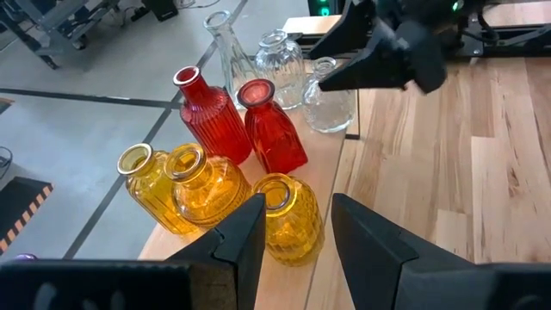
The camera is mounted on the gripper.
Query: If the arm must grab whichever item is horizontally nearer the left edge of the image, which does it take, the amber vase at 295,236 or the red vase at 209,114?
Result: The red vase.
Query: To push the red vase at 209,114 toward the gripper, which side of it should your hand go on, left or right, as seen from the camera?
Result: Left.
